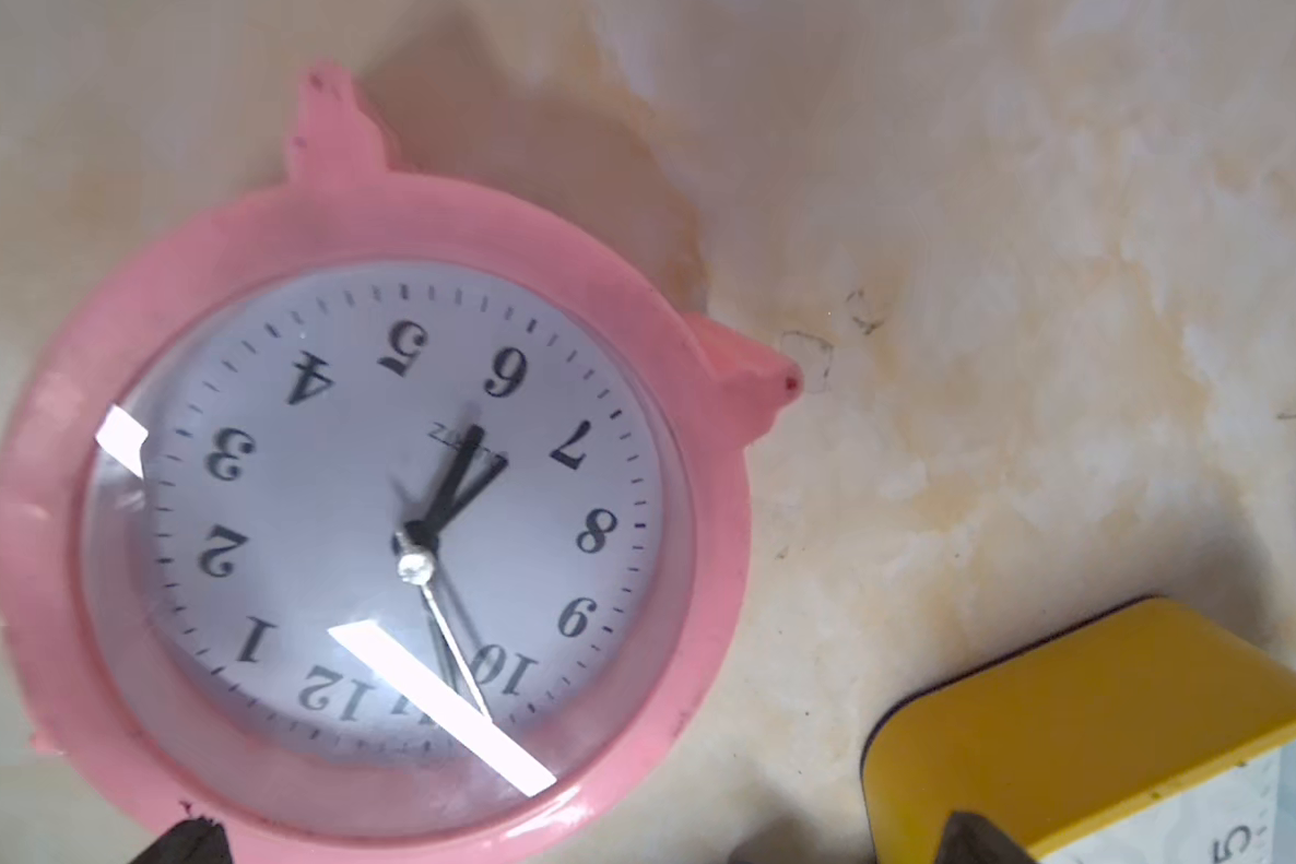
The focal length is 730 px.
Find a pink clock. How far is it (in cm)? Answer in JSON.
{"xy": [375, 493], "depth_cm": 10.7}
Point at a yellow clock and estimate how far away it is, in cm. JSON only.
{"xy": [1220, 839], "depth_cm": 17.3}
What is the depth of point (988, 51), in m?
0.136
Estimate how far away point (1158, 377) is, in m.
0.166
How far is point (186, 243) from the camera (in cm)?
8.3
